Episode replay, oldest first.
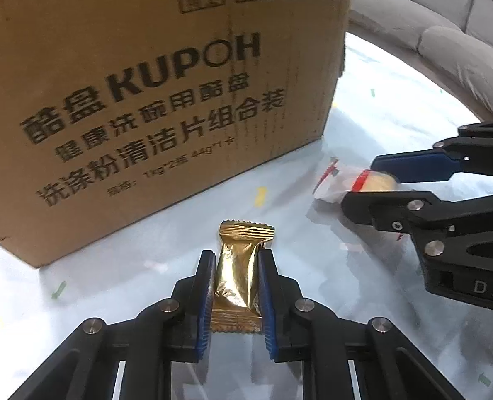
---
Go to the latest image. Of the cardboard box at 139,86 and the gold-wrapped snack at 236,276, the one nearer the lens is the cardboard box.
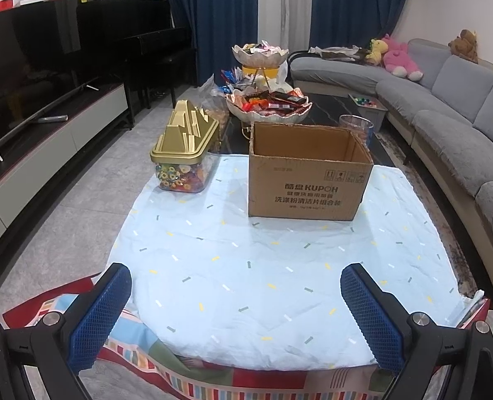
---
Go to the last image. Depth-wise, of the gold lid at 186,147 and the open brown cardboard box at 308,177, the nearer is the open brown cardboard box.
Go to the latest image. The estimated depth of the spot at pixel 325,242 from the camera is 48 cm.
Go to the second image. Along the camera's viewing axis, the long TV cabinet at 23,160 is 83 cm out.
